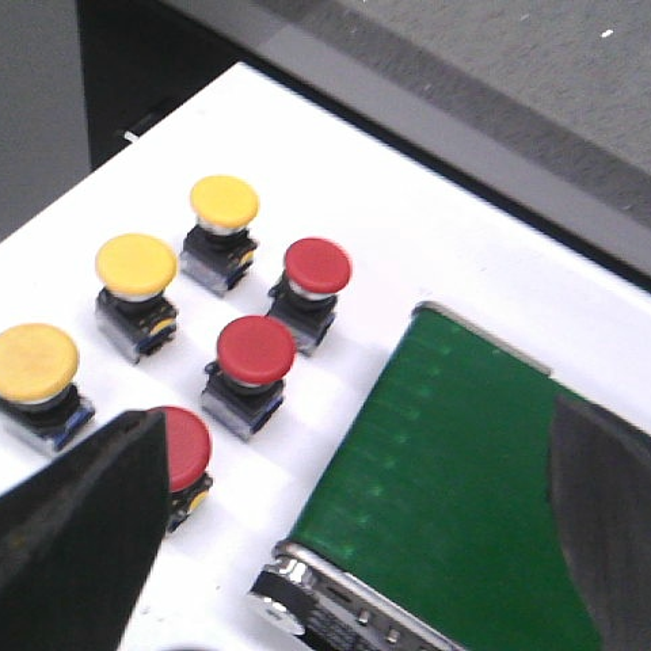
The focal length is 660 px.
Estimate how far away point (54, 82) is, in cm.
69.9
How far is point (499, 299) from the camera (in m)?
0.478
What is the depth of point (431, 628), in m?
0.273
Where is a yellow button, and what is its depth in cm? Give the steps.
Position in the image: (33, 360)
Endpoints: (30, 324), (30, 402)
Span in pixels = 402 − 324 = 78 px
Physical span ≈ 3.6 cm
Distance from the camera = focal length × physical span / span in pixels = 660 × 3.6 / 78 = 30.5 cm
